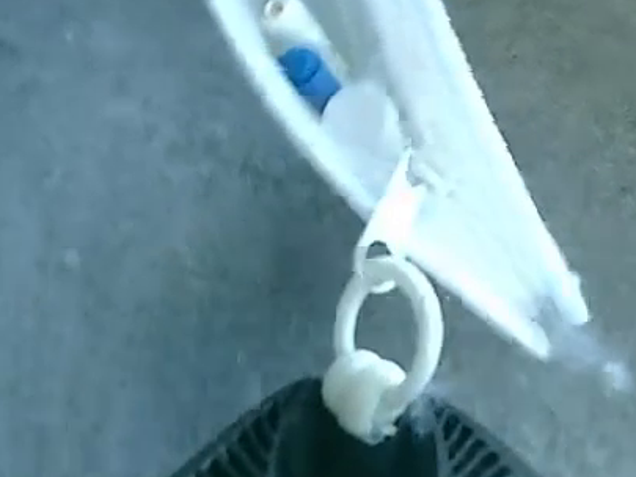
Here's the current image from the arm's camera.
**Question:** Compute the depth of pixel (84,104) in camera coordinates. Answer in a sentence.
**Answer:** Pixel (84,104) has a depth from the camera of 13.5 in.

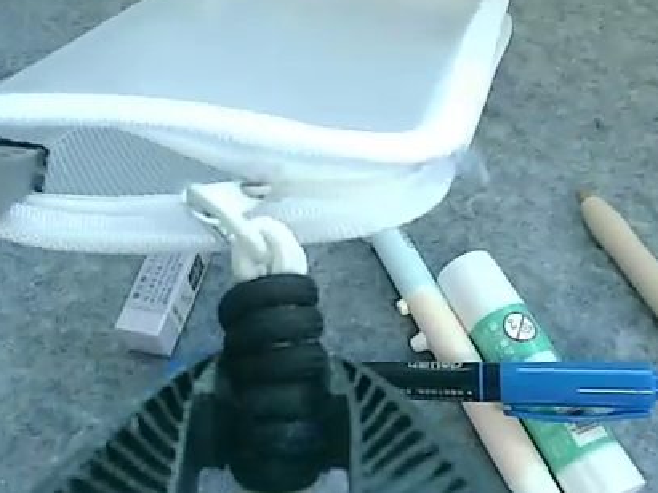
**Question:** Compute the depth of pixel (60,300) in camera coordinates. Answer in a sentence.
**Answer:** Pixel (60,300) has a depth from the camera of 9.7 in.

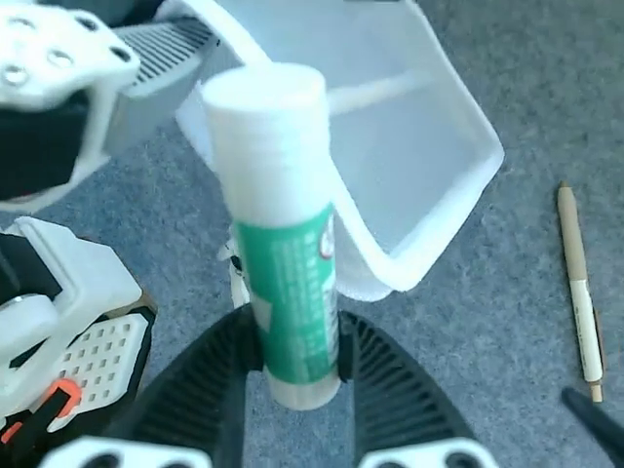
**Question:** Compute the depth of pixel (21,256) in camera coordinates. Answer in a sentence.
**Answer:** Pixel (21,256) has a depth from the camera of 7.3 in.

